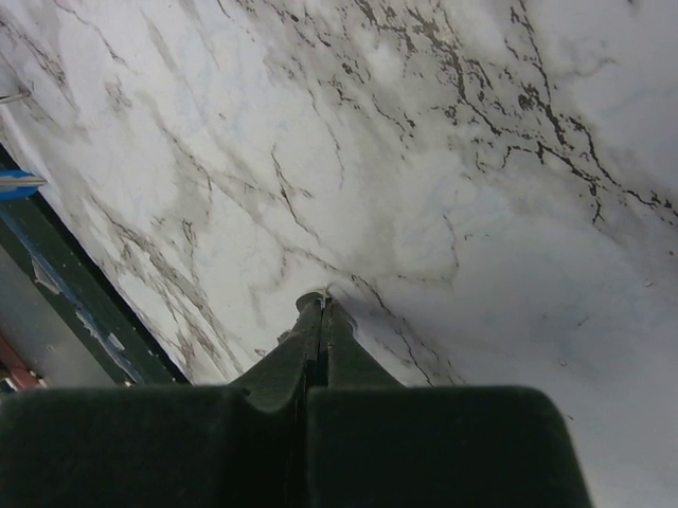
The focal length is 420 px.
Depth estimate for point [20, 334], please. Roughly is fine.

54 centimeters.

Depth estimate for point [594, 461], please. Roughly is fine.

13 centimeters.

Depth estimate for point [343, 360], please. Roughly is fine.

9 centimeters.

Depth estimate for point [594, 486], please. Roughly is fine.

13 centimeters.

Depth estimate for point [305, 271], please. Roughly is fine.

16 centimeters.

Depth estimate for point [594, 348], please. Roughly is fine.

11 centimeters.

